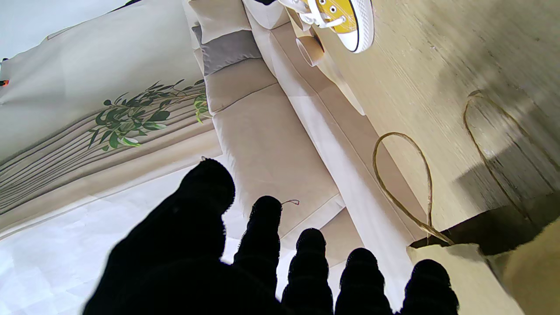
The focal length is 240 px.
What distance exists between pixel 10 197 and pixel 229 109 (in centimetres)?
62.4

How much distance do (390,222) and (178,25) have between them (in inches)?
40.27

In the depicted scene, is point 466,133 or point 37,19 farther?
point 37,19

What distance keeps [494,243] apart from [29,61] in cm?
151.2

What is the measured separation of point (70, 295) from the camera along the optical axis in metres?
0.52

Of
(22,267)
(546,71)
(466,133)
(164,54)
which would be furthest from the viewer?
(164,54)

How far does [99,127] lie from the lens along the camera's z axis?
0.69 metres

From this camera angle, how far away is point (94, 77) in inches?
33.74

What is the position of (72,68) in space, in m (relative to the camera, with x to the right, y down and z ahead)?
(-0.794, -0.346, 0.888)

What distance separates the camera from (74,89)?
0.83m

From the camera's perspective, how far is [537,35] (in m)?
0.14

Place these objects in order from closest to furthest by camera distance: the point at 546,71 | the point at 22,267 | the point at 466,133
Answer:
the point at 546,71
the point at 466,133
the point at 22,267

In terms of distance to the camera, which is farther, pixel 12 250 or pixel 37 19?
pixel 37 19

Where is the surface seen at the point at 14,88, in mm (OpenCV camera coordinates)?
(-1003, -269, 870)

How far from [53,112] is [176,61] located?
1.405 feet

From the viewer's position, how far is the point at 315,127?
1.810ft

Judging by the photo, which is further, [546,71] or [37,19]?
[37,19]

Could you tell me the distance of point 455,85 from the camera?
0.761ft

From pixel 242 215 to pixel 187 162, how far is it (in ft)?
0.64

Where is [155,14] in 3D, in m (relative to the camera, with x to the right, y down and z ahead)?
(-0.524, -0.604, 0.976)

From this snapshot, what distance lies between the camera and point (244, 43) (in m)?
0.79

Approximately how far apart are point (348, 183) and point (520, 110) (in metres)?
0.34

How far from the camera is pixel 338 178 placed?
51.6cm
